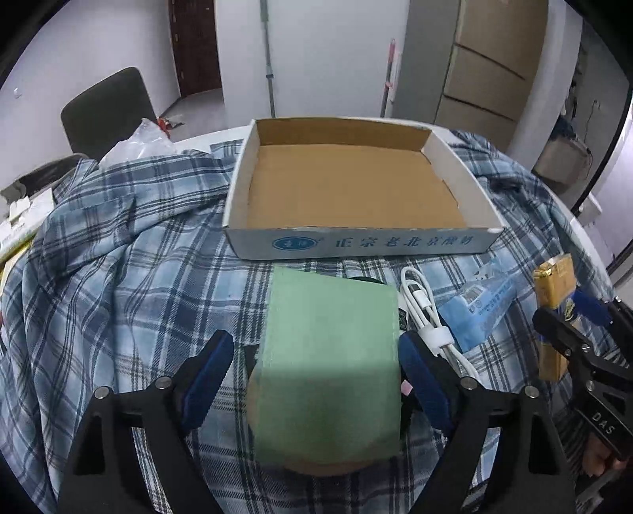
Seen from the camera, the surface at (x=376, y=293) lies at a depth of 12.7 cm.
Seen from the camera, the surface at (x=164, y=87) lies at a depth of 211.1 cm.
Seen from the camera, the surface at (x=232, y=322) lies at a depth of 15.9 cm.
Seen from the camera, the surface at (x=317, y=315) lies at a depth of 11.4 cm.
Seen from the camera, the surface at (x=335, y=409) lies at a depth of 9.4 cm.
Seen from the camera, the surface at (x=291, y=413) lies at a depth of 9.1 cm.
